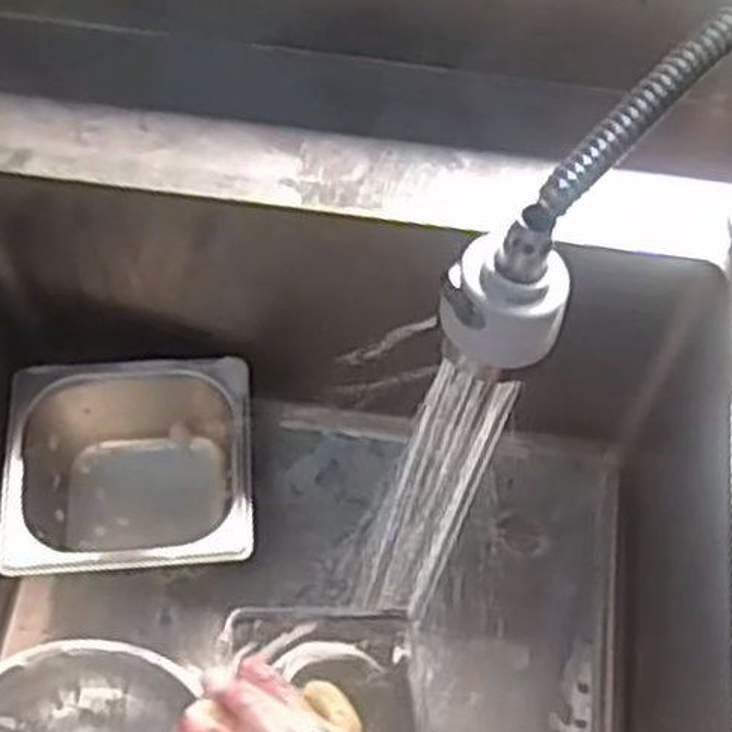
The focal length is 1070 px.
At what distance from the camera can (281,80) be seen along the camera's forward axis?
730 millimetres

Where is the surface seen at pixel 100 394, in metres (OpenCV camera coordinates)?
(-0.211, 0.023, 0.877)

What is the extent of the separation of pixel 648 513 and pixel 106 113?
509mm

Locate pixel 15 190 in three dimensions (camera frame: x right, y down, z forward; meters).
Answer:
(-0.221, -0.111, 0.700)

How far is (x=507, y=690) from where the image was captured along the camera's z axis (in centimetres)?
83.4

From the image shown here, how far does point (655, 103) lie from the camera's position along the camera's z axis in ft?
1.234

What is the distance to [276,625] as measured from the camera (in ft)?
1.606

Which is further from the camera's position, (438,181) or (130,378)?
(130,378)

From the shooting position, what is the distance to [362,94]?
28.77 inches

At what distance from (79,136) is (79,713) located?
419 millimetres

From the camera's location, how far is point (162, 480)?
2.965ft

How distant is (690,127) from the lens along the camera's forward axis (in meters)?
0.835

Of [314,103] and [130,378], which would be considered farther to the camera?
[130,378]

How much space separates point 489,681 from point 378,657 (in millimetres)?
338

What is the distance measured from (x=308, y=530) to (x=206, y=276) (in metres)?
0.242

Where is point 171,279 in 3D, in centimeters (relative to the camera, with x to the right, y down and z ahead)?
(-13.8, -6.1, 77.9)

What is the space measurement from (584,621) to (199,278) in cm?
40.2

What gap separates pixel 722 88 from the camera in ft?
2.657

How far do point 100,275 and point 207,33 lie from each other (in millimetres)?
187

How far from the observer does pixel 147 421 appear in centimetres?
90.6
